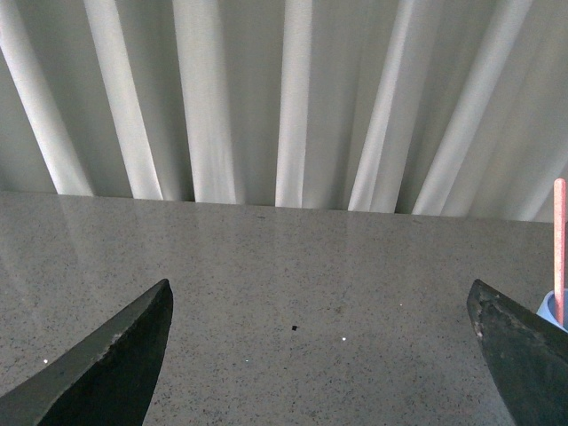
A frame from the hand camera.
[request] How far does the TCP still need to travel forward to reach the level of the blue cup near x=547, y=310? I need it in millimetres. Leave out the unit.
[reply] 162
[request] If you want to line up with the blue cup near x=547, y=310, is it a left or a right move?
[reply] right
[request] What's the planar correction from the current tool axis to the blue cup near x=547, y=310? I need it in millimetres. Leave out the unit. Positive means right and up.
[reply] (236, -168)
